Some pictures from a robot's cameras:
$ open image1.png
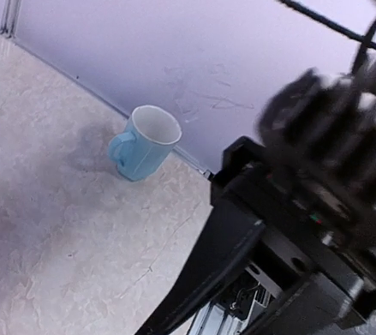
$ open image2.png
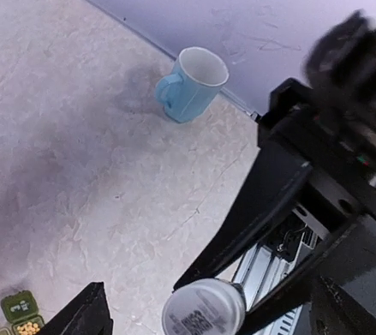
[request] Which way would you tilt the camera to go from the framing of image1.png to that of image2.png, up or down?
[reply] down
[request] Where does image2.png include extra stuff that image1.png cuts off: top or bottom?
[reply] bottom
